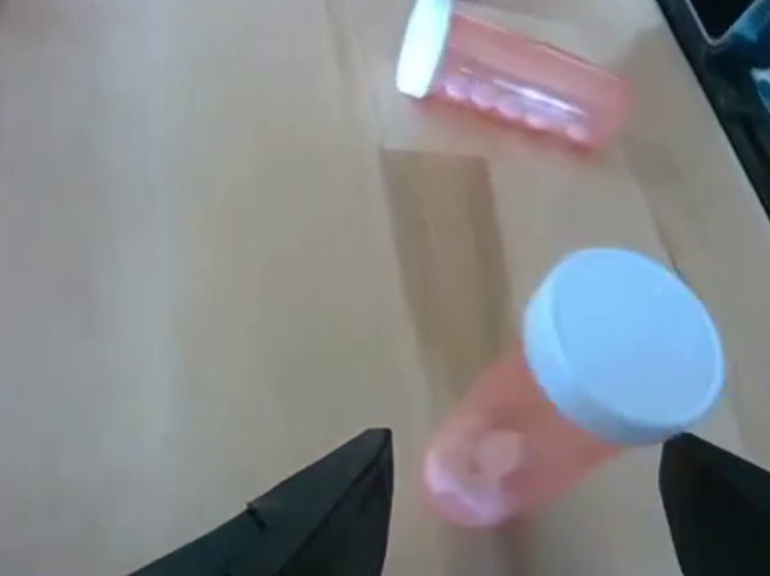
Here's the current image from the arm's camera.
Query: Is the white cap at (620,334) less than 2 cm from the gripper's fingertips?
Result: Nope.
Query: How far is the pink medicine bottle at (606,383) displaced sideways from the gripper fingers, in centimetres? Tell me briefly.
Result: Looks like 0.5 cm right.
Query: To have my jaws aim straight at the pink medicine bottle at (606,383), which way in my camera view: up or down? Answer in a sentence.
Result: I'd say up.
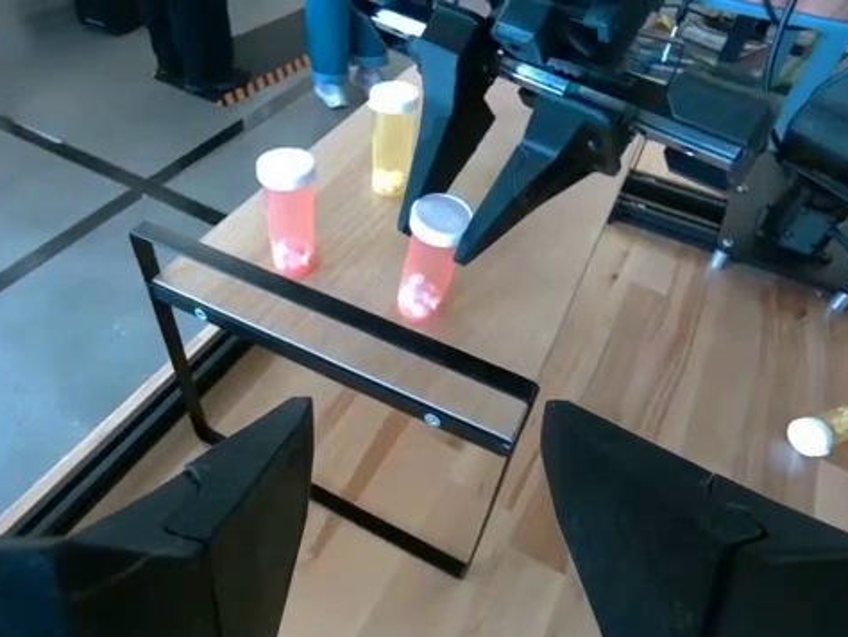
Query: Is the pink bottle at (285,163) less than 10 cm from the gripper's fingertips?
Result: Nope.
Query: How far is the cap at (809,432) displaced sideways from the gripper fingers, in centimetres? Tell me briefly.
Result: Looks like 29.0 cm right.
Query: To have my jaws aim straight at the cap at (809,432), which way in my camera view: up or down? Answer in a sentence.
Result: I'd say down.
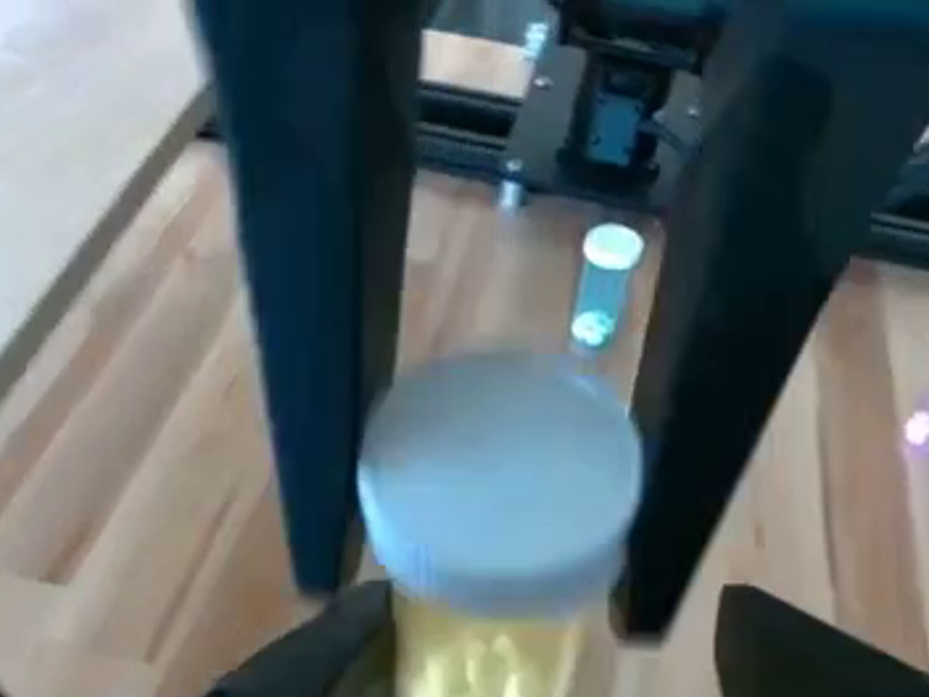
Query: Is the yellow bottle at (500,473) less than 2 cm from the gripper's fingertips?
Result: Nope.
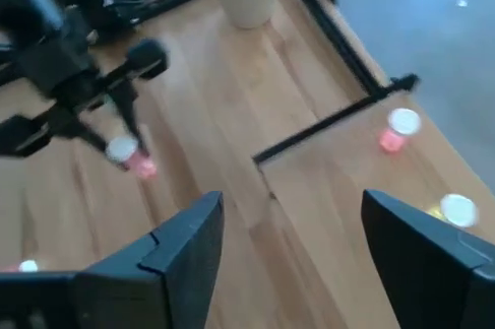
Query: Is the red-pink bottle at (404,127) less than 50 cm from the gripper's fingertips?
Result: Yep.
